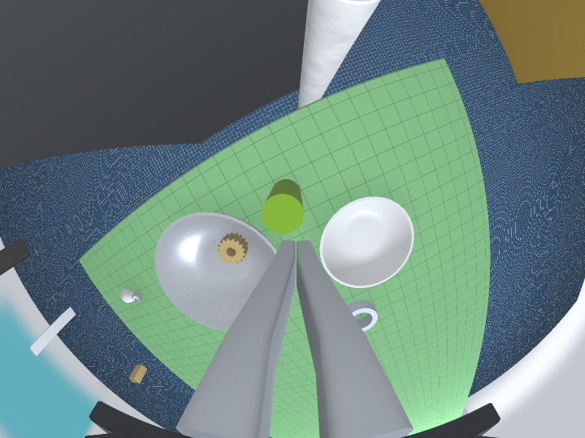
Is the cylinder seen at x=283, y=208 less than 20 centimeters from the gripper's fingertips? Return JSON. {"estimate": true}
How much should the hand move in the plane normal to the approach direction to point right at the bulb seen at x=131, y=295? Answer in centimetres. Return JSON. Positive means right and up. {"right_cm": -25.9, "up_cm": -14.9}
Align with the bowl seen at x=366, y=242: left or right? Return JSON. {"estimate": "right"}
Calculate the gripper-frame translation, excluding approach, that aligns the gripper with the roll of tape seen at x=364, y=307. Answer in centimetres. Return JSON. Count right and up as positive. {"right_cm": 9.3, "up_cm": -14.6}
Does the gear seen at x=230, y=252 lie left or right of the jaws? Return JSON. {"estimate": "left"}
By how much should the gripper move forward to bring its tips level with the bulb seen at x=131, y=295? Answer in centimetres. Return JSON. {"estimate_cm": 12.8}
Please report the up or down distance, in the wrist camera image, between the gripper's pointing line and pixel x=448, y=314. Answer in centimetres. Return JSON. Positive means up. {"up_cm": -20.4}
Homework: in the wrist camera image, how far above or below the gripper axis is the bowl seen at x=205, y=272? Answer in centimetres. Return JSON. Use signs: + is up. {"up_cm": -9.9}
